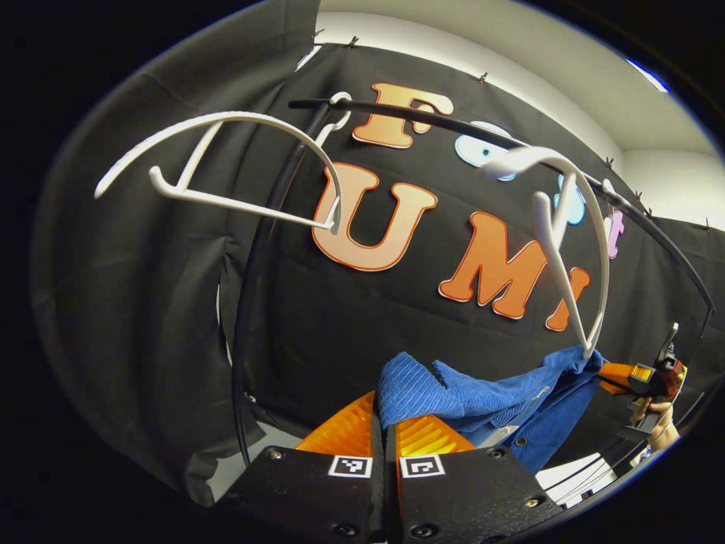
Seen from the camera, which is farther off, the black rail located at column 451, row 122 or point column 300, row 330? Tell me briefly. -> Point column 300, row 330 sits farther back.
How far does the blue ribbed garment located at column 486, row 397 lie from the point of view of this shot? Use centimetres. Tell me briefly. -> About 11.6 cm from the camera.
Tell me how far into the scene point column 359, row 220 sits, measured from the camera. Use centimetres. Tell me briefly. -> Its depth is about 61.2 cm.
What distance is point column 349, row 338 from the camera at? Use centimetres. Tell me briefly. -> Estimated at 70.9 cm.
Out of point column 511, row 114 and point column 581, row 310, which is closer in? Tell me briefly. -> Point column 511, row 114 sits closer.
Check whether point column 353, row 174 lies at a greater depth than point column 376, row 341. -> No.
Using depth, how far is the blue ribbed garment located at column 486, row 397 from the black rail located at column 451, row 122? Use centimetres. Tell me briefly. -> About 27.5 cm apart.
